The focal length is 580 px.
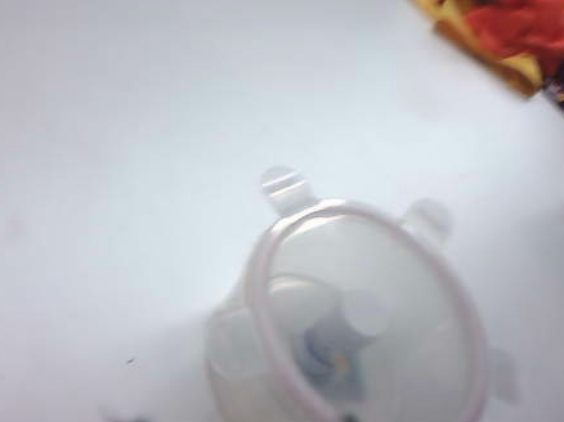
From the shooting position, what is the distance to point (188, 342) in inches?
14.21

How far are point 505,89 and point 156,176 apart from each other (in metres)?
0.54

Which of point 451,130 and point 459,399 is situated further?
point 451,130

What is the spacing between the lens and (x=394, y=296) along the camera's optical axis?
39.8 cm

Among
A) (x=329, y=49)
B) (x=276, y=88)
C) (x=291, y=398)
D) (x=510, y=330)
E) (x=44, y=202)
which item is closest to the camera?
(x=291, y=398)

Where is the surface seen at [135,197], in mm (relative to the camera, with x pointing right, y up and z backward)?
(-100, 9, -405)

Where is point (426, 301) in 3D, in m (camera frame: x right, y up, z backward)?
(0.096, -0.060, -0.384)

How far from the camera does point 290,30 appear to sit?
616mm

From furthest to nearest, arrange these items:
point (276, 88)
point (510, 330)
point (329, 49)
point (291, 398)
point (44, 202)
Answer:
point (329, 49), point (276, 88), point (510, 330), point (44, 202), point (291, 398)

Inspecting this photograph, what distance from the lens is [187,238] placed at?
404 mm

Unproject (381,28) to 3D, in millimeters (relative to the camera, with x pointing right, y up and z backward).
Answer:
(122, 223, -708)

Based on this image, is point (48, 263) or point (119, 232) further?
point (119, 232)

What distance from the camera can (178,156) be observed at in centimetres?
44.5

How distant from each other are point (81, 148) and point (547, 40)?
68.5cm

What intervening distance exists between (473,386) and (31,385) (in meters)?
0.24

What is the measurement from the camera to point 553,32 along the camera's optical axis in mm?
814

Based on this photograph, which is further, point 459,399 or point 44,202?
point 44,202

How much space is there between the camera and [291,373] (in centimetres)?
28.7

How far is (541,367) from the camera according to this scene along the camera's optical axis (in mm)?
491

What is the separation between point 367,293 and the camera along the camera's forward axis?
356mm

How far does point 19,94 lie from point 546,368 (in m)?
0.47

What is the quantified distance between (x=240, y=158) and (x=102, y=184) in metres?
0.12

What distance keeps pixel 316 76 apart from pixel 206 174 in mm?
200
